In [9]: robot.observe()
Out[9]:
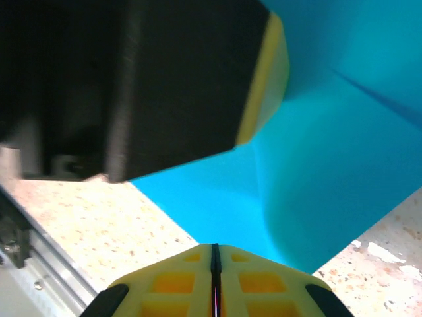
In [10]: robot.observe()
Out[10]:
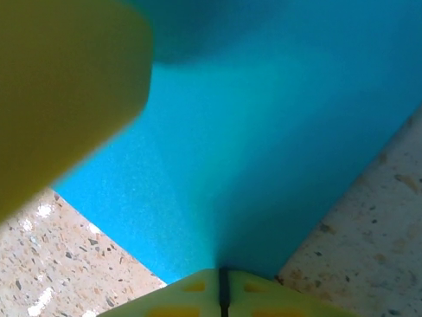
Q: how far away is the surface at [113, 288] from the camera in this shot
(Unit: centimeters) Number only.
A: 12.0
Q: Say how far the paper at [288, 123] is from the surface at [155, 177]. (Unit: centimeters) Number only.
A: 4.0
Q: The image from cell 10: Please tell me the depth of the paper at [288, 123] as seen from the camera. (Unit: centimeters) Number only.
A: 6.8
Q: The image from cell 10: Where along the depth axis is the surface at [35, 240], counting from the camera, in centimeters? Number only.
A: 13.4
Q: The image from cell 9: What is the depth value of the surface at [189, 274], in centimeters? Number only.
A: 6.9
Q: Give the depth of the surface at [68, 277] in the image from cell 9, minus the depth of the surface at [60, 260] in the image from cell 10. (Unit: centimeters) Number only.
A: 11.8
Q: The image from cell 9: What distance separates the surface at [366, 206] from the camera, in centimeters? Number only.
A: 9.7
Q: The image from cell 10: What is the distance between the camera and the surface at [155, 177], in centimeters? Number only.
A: 9.1
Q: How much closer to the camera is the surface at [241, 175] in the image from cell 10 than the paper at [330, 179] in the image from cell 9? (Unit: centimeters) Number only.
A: 2.4
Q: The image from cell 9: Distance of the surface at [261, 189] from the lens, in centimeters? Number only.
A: 11.8
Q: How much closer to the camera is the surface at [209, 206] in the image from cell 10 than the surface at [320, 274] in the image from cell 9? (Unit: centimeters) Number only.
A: 2.8
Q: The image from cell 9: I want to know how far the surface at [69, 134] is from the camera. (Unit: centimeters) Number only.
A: 6.3
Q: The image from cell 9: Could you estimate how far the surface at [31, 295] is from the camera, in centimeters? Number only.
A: 30.5
